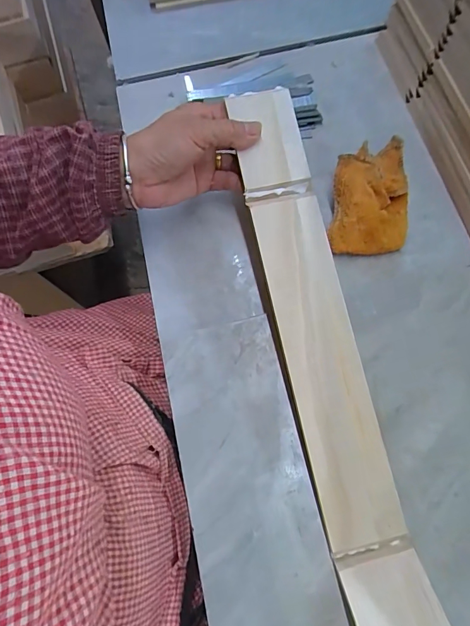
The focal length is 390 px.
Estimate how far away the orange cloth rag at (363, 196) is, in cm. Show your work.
Opposite edges: (366, 142), (363, 256)
Actual size: about 10.7 cm
Apparent size = sqrt((366 - 363)^2 + (256 - 142)^2) = 114 px
Depth = focal length * actual size / apparent size = 390 * 10.7 / 114 = 36.6 cm
